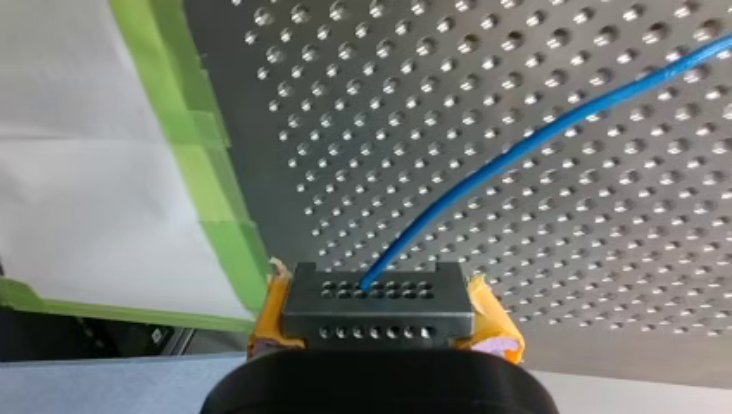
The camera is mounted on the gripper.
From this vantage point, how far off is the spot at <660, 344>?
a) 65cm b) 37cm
b
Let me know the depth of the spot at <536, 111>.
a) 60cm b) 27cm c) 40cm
b
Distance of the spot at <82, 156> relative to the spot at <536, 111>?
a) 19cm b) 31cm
b
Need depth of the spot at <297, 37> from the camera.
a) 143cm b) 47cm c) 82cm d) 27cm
d
